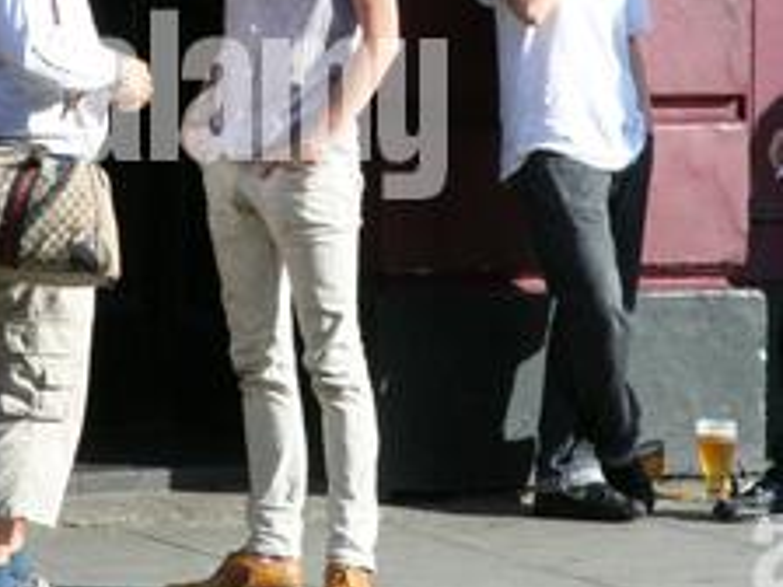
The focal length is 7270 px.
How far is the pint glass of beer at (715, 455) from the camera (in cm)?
1987.5
